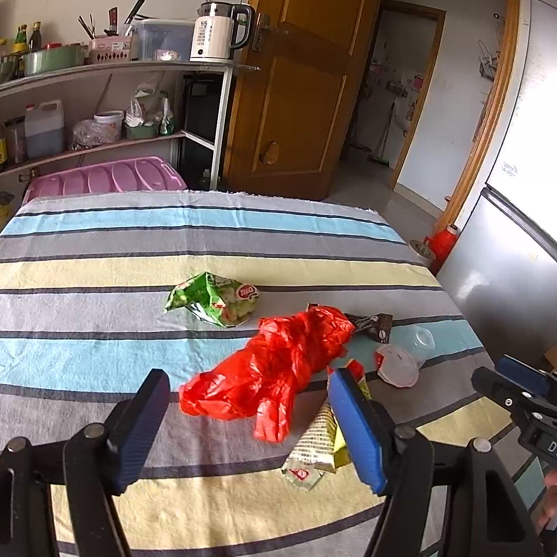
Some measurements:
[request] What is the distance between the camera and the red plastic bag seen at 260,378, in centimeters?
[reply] 15.7
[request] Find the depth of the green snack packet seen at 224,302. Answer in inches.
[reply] 7.7
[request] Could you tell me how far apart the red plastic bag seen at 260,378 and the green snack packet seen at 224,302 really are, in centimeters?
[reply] 6.2
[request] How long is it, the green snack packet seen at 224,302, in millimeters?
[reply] 63
